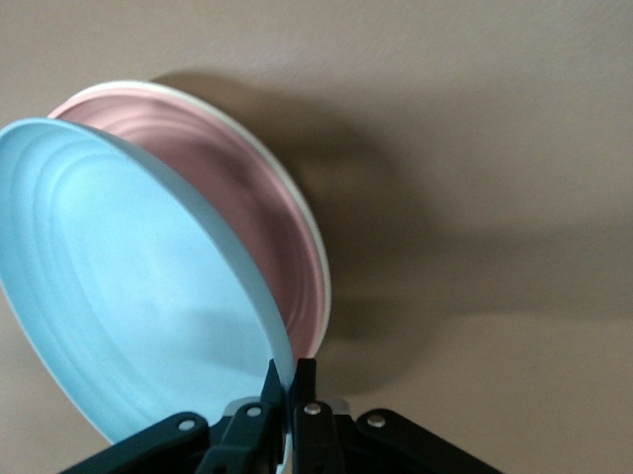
I'd like the distance from the camera to the spot at x=426, y=433. In camera coordinates, the spot at x=426, y=433 has a depth of 4.1 in.
How far off is the spot at x=325, y=363 from whoever took this picture? The spot at x=325, y=363 is at a depth of 9.8 in.
Camera distance of the spot at x=95, y=343? The spot at x=95, y=343 has a depth from the camera of 8.2 in.
Is the spot at x=377, y=112 in excess of 3 in from the lens? yep
Determine the distance from the spot at x=181, y=282 to the spot at x=59, y=85. The Euclidean distance from the spot at x=181, y=282 to the spot at x=59, y=85 measures 6.4 in.
Taking the spot at x=181, y=282 as the reference, how far behind it is the spot at x=59, y=85 in depth? Compared with the spot at x=181, y=282, the spot at x=59, y=85 is farther from the lens by 2.3 in.
